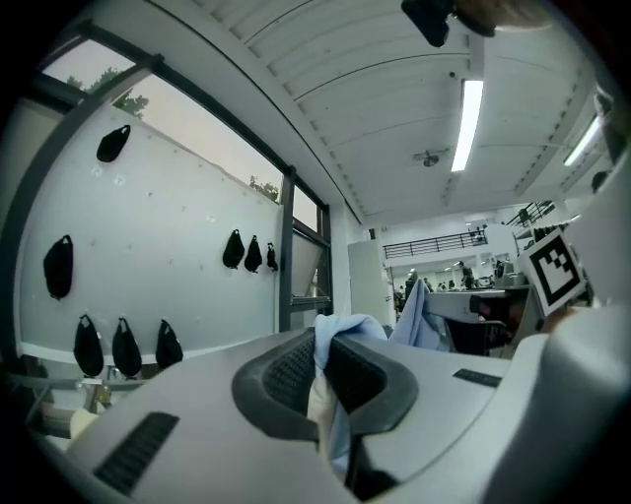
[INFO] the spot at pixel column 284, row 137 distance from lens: 4 ft.
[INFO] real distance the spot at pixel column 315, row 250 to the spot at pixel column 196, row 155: 5 ft.
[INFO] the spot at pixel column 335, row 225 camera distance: 7 ft.
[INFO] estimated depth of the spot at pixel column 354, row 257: 6 ft.
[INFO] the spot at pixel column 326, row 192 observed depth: 7 ft.
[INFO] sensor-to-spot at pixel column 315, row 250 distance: 6 ft.
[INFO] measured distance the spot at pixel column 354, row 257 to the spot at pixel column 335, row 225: 2 ft.
